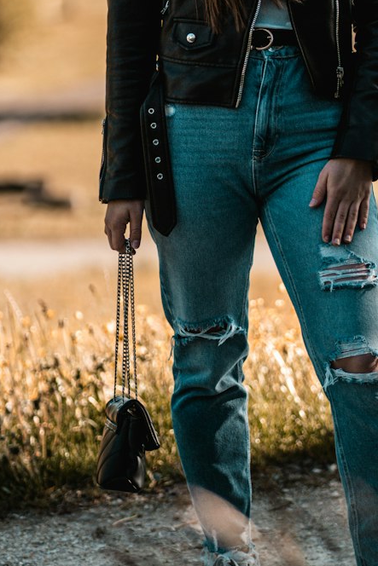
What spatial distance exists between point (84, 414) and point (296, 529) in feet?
2.64

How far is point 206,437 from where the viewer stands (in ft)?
11.2

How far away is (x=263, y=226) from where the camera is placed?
10.5 feet

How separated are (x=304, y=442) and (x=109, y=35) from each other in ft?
5.13

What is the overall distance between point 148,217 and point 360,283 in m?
0.51

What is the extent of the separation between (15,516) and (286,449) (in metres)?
0.77

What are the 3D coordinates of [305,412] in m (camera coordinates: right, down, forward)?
(0.33, 0.37, 4.50)

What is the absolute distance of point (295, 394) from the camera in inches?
178

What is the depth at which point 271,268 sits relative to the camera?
2009cm

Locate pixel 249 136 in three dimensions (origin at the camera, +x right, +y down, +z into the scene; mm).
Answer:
(123, -299, 3194)

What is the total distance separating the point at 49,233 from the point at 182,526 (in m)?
21.7

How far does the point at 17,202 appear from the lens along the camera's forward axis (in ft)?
94.7

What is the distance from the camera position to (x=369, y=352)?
10.3 feet

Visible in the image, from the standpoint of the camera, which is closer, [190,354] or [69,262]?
[190,354]

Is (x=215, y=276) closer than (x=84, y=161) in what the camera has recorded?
Yes

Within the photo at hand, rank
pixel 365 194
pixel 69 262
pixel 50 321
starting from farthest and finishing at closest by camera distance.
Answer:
pixel 69 262, pixel 50 321, pixel 365 194

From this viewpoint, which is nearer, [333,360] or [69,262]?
[333,360]

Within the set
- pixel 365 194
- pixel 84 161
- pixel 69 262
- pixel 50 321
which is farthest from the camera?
pixel 84 161

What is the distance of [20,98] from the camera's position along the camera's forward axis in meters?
40.8

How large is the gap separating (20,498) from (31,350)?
0.69m

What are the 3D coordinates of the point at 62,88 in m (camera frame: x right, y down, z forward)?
(-3.41, -5.25, 42.27)

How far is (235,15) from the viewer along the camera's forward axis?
3.13 metres

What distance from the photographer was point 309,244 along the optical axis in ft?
10.4
